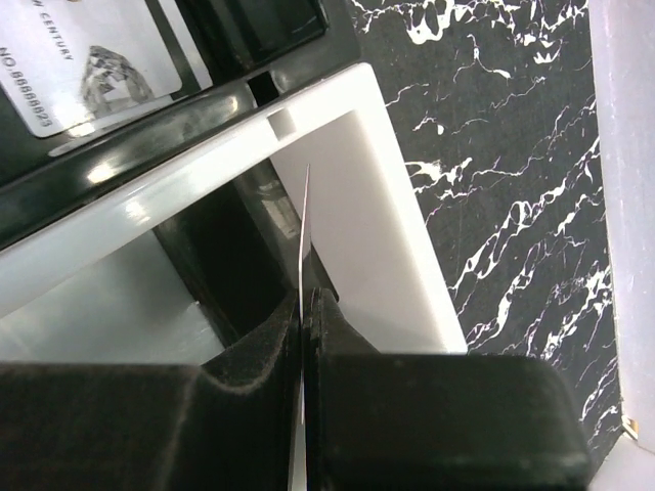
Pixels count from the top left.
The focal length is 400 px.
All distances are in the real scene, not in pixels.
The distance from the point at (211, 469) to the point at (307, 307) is 86mm.
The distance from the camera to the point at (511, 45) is 273mm.
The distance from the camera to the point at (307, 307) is 118mm.
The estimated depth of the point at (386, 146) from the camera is 125mm.
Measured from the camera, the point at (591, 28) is 324mm away.
